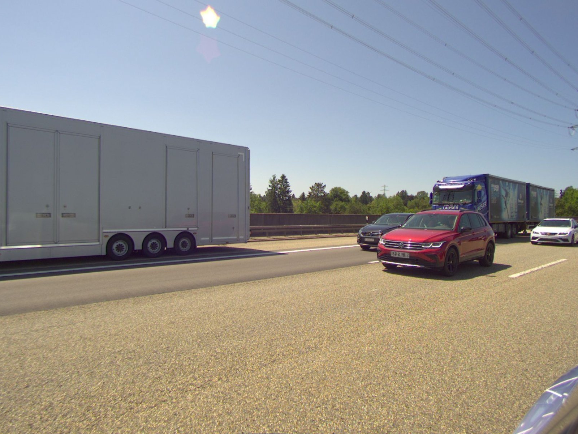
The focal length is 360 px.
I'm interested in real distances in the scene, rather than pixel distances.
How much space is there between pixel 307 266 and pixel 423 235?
10.2ft

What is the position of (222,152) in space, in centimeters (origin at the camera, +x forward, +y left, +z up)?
(1341, 253, 233)

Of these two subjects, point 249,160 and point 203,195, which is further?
point 249,160

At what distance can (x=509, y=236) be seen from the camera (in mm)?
24890

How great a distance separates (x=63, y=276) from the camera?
7848 millimetres

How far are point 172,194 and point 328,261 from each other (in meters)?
5.66

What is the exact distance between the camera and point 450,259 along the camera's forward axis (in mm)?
8944

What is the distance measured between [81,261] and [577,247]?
67.4ft

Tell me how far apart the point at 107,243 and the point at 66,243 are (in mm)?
1092

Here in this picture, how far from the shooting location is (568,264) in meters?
11.1

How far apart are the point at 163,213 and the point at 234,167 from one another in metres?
3.39

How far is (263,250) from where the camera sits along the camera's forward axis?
571 inches

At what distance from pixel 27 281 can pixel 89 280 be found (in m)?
1.17

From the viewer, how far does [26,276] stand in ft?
26.0

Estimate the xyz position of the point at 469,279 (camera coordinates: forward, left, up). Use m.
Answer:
(8.41, -4.10, -1.37)

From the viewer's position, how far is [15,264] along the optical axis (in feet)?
30.6

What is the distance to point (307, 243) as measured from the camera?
684 inches

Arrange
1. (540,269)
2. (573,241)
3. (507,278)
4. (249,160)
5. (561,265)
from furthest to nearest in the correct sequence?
(573,241)
(249,160)
(561,265)
(540,269)
(507,278)

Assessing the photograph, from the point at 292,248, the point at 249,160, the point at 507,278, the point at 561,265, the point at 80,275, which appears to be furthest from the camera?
the point at 292,248

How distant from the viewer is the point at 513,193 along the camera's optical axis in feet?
81.6

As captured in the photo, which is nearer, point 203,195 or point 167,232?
point 167,232

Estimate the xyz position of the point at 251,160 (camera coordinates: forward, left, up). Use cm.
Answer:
(1444, 154, 222)
